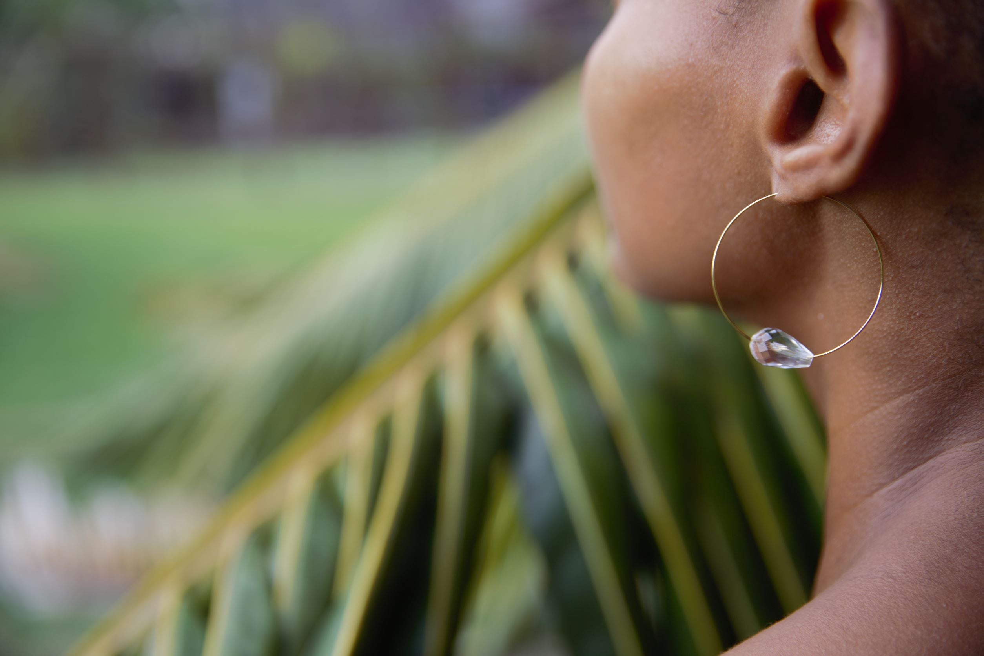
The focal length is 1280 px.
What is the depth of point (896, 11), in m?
0.313
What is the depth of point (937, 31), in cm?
31.5
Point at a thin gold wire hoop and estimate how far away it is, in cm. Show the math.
Position in the image: (842, 206)
Opposite edges: (711, 261), (884, 276)
Size in the image = sqrt((884 - 711)^2 + (276 - 261)^2) = 174 px
Physical size: about 4.5 cm
Depth = focal length * physical size / size in the image = 1280 * 4.5 / 174 = 33.1 cm
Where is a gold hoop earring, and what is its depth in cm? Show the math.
Position in the image: (775, 338)
Opposite edges: (758, 361), (852, 210)
Size in the image = sqrt((852 - 758)^2 + (361 - 210)^2) = 178 px
Physical size: about 4.9 cm
Depth = focal length * physical size / size in the image = 1280 * 4.9 / 178 = 35.2 cm
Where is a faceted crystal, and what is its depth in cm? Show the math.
Position in the image: (779, 349)
Opposite edges: (752, 340), (812, 361)
Size in the image = sqrt((812 - 752)^2 + (361 - 340)^2) = 64 px
Physical size: about 1.7 cm
Depth = focal length * physical size / size in the image = 1280 * 1.7 / 64 = 34.0 cm
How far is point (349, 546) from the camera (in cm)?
44.7
